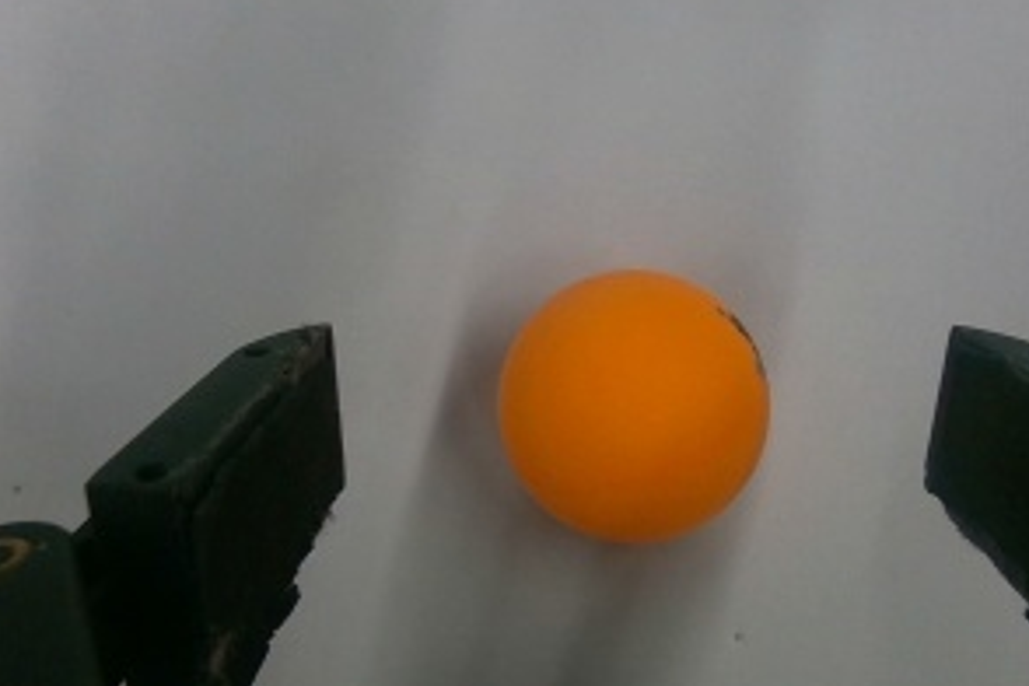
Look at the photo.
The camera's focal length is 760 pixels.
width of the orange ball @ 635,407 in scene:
3.8 cm
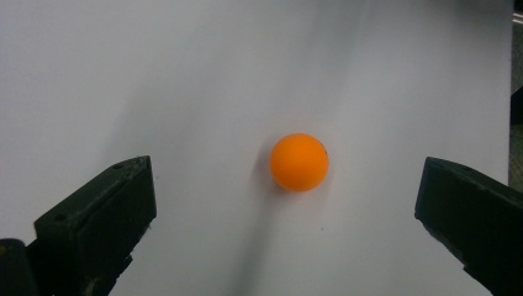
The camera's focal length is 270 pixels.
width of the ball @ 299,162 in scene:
3.9 cm
